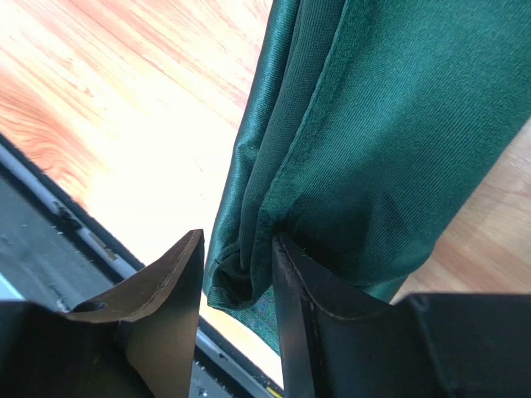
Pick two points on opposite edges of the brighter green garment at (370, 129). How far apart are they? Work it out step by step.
True span ≈ 8.5 cm
Edges: (262, 48), (465, 199)
Span in pixels = sqrt((465 - 262)^2 + (199 - 48)^2) = 253 px
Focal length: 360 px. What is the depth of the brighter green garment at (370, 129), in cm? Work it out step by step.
Depth = focal length * true span / span in pixels = 360 * 8.5 / 253 = 12.1 cm
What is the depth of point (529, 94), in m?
0.097
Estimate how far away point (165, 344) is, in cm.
7.2
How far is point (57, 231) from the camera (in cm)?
26.5
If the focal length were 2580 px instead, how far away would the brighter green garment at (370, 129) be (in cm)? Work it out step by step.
Depth = focal length * true span / span in pixels = 2580 * 8.5 / 253 = 86.7 cm
